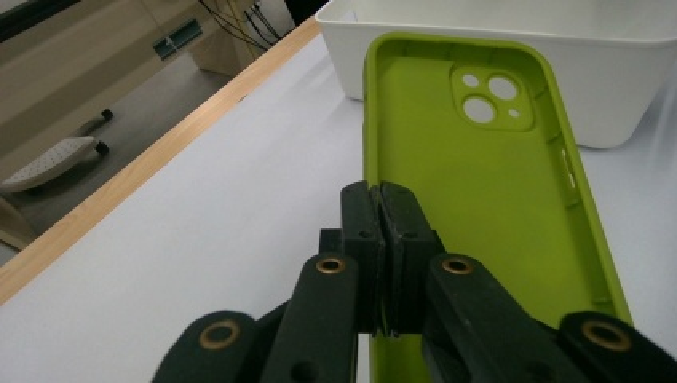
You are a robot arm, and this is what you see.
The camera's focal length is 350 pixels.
Query: How far does the camera sit from the point at (181, 43)?
Result: It's roughly 136.7cm from the lens.
Query: Which has more distance from the camera: the point at (122, 53) or the point at (393, 187)?
Result: It's the point at (122, 53).
Query: I want to know how far the point at (535, 216) is from the camera.
Result: Roughly 10.1cm from the viewpoint.
Query: What's farther from the viewpoint: the point at (56, 232) or the point at (233, 179)?
Result: The point at (56, 232) is the farther one.
Query: How far is the point at (56, 232) away from the point at (393, 187)?
Result: Looks like 47.3cm.
Query: How far does the point at (513, 367) lie from the point of view of this shot?
Result: Its depth is about 4.6cm.
